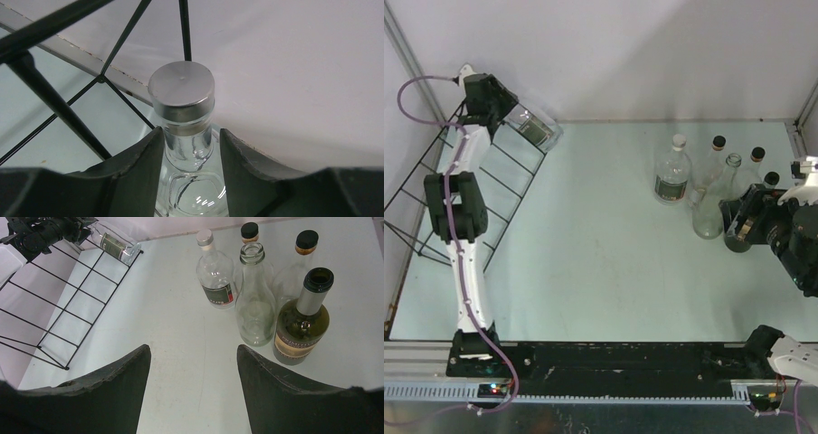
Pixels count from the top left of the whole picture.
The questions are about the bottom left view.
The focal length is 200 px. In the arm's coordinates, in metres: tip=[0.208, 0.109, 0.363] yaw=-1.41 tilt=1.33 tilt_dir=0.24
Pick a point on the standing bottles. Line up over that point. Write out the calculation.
Standing bottles: pixel (300, 326)
Going straight down, the gripper lands at: (242, 394)
Gap right in the image ≈ 0.114 m
Gap up in the image ≈ 0.075 m
Image right, in the arm's axes = (cos(yaw), sin(yaw)) = (cos(-1.41), sin(-1.41)) = (0.160, -0.987)
Image up, in the arm's axes = (-sin(yaw), cos(yaw)) = (0.987, 0.160)
Move = gap right * image right + gap up * image up = 0.114 * (0.160, -0.987) + 0.075 * (0.987, 0.160) = (0.092, -0.101) m
Goal = tip + move = (0.208, 0.109) + (0.092, -0.101) = (0.300, 0.008) m
Distance to move = sqrt(0.092^2 + (-0.101)^2) = 0.137 m
Already lined up (within 0.02 m)? 0.137 >= 0.02, so no
